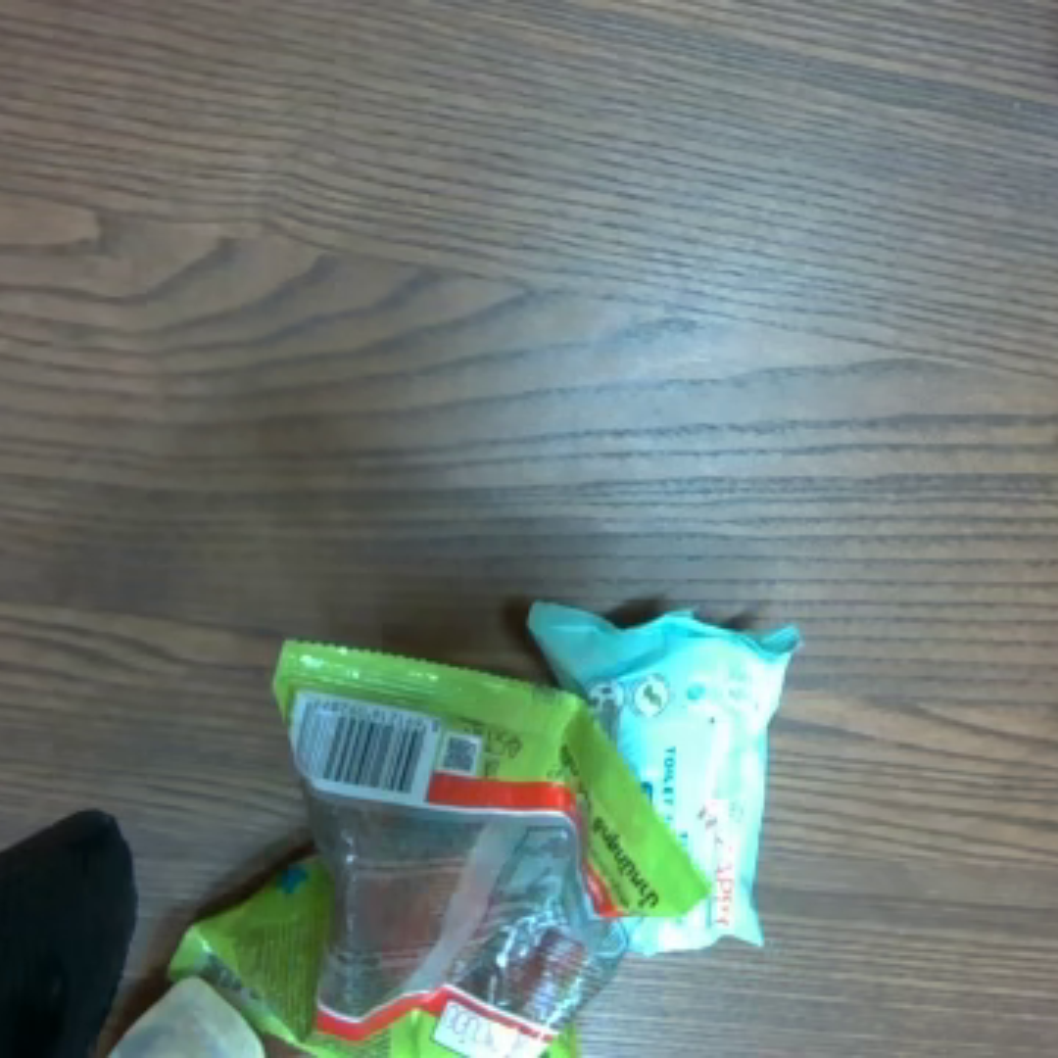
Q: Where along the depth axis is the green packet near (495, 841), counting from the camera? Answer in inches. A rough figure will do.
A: Around 10 in.
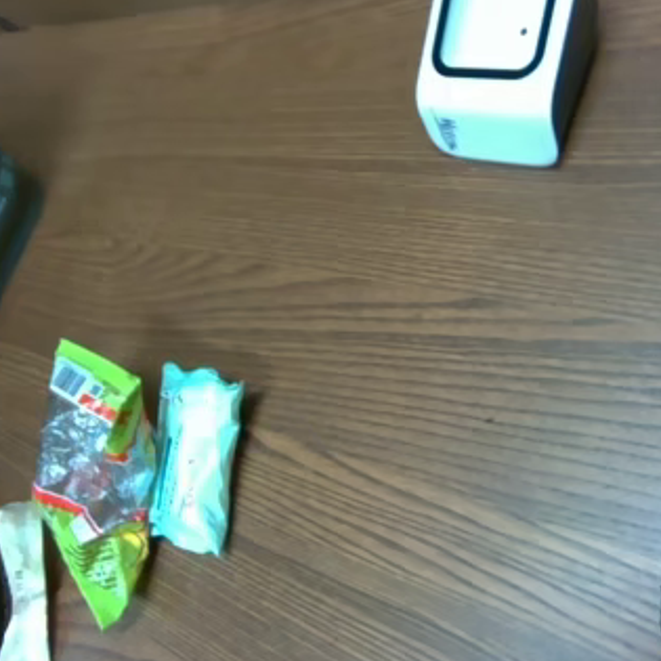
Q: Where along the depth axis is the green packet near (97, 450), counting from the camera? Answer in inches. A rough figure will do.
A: Around 19 in.
